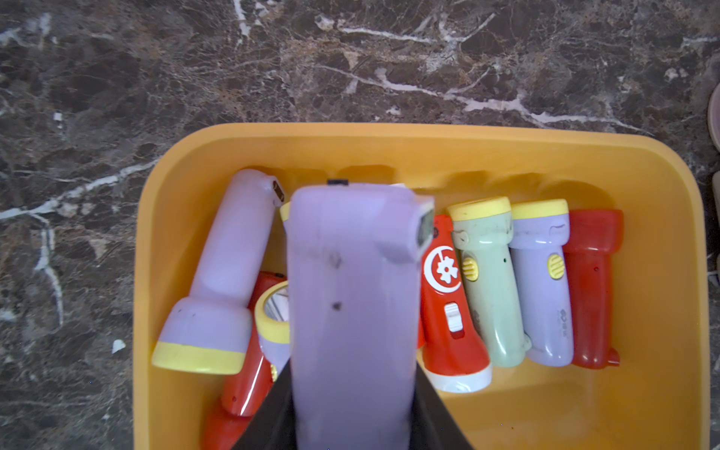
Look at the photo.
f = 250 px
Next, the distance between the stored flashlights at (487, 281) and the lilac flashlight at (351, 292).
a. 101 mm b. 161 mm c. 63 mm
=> b.
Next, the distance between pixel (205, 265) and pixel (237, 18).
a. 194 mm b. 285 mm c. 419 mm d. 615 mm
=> a.
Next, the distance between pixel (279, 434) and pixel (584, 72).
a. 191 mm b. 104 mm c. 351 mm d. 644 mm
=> c.
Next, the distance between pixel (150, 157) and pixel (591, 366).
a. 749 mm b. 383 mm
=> b.
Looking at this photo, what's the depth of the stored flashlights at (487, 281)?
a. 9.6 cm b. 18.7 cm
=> b.
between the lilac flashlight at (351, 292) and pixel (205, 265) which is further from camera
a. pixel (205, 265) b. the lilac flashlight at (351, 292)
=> a.
